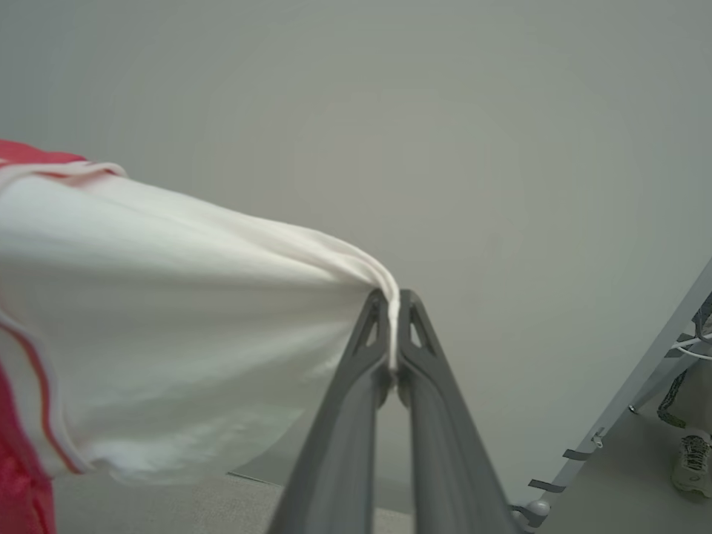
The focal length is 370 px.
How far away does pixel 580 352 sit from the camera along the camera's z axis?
446 millimetres

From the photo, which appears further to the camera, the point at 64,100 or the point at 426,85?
the point at 64,100

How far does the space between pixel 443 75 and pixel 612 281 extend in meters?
0.30

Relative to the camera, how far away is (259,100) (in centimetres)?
37.6

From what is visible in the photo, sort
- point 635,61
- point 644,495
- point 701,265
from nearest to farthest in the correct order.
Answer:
point 635,61 → point 701,265 → point 644,495

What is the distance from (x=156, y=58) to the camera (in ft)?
1.25

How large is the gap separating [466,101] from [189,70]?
28.4 cm

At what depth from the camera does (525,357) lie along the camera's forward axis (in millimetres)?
463

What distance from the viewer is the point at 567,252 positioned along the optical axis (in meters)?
0.40

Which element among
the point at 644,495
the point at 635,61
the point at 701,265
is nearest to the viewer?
the point at 635,61

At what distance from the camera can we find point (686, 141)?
334 millimetres

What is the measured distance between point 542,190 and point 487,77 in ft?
0.42

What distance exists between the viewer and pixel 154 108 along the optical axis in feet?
1.31

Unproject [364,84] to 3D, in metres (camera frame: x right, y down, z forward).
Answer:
(0.009, -0.179, 0.354)

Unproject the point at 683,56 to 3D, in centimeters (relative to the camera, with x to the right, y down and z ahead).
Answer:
(31.0, -20.0, 31.0)

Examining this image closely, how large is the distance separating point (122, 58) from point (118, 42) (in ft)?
0.05

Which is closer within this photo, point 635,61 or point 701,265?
point 635,61

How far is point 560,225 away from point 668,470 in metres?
1.33

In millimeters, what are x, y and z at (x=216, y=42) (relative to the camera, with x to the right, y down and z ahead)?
(-140, -225, 367)

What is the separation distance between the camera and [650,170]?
34.5 cm

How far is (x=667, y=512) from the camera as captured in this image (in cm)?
98.1

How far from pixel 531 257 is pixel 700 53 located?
0.25 m

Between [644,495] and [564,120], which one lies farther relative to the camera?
[644,495]
